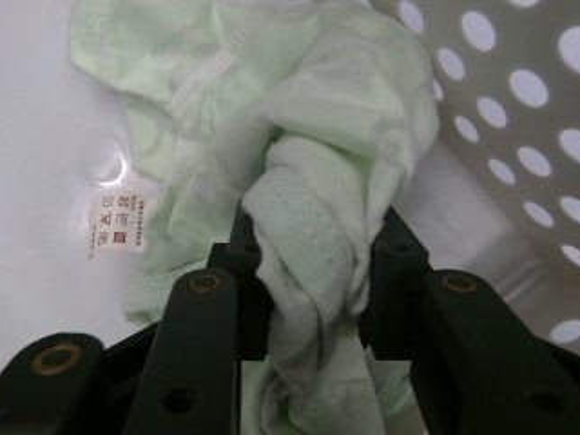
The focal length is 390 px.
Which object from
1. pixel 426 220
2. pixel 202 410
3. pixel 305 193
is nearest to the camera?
pixel 202 410

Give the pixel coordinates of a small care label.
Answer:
(116, 223)

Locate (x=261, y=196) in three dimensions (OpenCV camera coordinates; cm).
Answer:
(-0.6, -0.5, 8.7)

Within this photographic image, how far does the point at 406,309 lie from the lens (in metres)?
0.084

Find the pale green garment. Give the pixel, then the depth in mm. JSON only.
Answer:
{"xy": [323, 154], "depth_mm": 89}

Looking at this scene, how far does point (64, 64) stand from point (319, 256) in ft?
0.519

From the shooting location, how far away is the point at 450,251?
0.173m

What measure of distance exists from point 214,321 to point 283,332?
0.024 meters

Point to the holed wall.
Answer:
[566,116]

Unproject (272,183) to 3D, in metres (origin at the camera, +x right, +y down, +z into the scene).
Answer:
(-0.004, -0.007, 0.087)

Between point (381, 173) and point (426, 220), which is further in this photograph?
point (426, 220)

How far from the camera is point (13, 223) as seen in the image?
0.584ft

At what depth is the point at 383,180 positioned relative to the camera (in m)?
0.086

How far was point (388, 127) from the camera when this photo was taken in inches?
3.41

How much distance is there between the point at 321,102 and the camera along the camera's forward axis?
91 mm

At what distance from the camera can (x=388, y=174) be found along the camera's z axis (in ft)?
0.283

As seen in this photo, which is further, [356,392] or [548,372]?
[356,392]

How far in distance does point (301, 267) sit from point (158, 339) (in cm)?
3.2

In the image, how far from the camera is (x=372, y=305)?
85 millimetres

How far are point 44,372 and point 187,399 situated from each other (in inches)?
0.86
